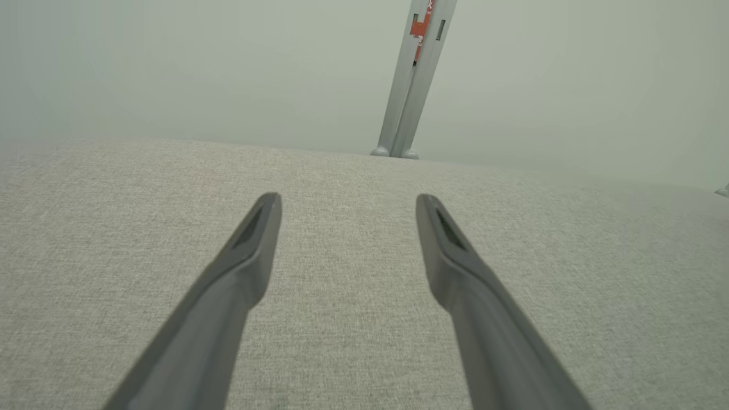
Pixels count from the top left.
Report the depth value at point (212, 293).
2.8 inches
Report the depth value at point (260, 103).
24.7 inches
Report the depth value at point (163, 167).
11.6 inches
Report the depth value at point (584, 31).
25.4 inches
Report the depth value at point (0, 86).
20.7 inches
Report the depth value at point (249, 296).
3.1 inches
